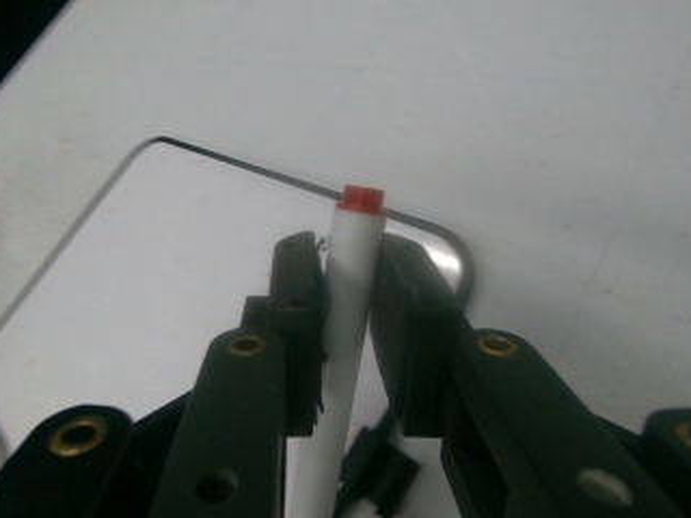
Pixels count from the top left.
> Give the pixel coordinates of the white marker.
(348, 292)
> Of the surface at (616, 134) and the surface at (152, 294), which one is farther from the camera?
Of the surface at (152, 294) and the surface at (616, 134), the camera is farther from the surface at (152, 294).
